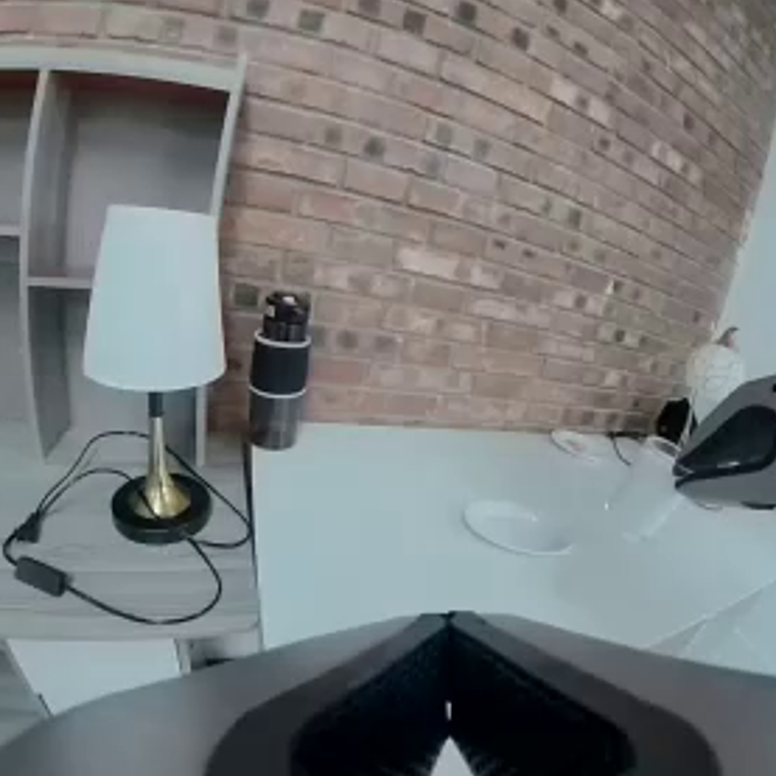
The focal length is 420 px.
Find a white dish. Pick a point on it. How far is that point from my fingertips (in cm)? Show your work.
Where the fingertips would meet: at (472, 606), depth ~ 11.0 cm
White dish: at (500, 522), depth ~ 65.2 cm
Forward = object depth - fingertip depth = 65.2 - 11.0 = 54.2 cm
Right of the fingertips ~ 8.1 cm
Down from the fingertips ~ 12.1 cm
Total distance = sqrt(forward**2 + right**2 + down**2) = sqrt(54.2**2 + 8.1**2 + 12.1**2) = 56.1 cm
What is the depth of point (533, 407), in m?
1.037
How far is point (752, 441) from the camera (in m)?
0.275
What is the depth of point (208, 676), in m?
0.071
